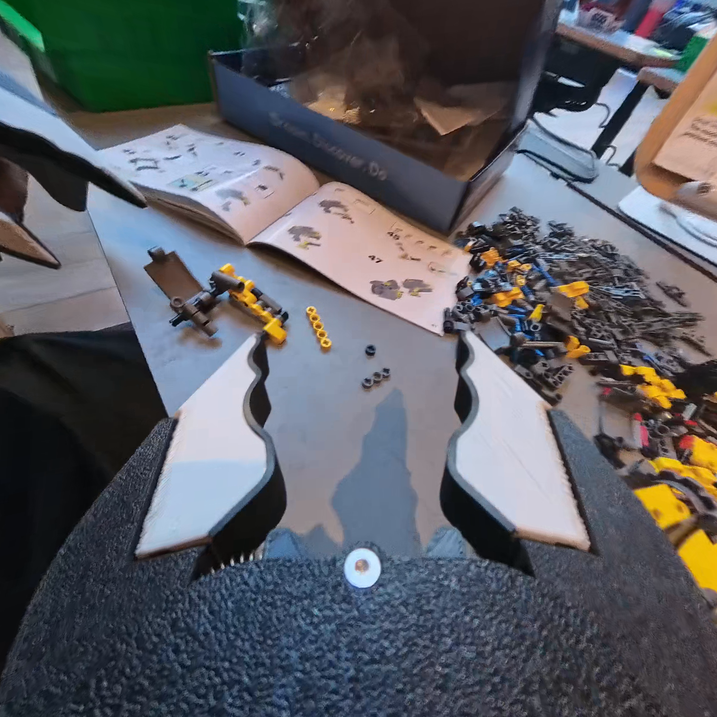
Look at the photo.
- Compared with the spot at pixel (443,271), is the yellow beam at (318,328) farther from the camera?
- no
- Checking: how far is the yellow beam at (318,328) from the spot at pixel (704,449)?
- about 11.4 inches
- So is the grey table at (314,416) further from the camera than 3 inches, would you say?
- yes
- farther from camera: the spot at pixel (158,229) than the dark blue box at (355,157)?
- no
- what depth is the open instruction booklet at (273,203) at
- about 11.8 inches
